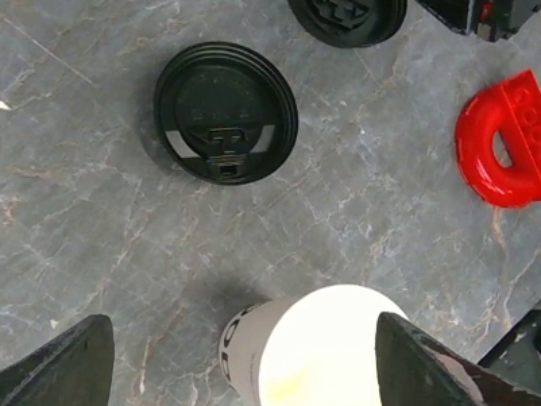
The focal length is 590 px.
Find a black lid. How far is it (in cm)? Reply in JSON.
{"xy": [221, 97], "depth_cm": 37.2}
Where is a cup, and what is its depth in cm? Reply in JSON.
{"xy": [297, 341], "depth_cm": 27.1}
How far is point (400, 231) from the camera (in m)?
0.421
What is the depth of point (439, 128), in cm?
43.6
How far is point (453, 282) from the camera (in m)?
0.435
